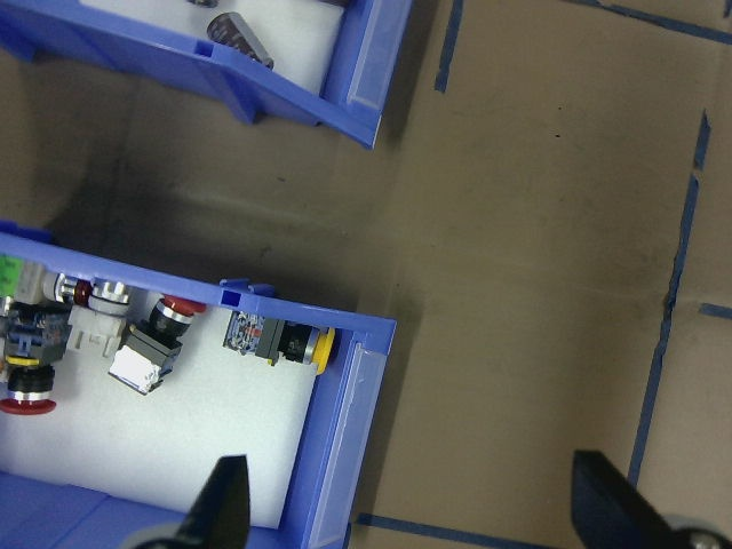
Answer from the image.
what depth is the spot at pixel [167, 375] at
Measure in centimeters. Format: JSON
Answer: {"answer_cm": 42.1}
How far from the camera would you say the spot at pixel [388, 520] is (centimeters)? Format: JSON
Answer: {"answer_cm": 45.6}
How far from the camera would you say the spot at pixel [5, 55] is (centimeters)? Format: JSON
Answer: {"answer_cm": 43.6}
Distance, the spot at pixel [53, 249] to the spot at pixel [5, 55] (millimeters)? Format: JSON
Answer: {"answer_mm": 244}
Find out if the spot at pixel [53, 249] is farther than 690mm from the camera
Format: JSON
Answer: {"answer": false}
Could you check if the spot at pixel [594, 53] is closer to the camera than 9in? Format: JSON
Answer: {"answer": false}
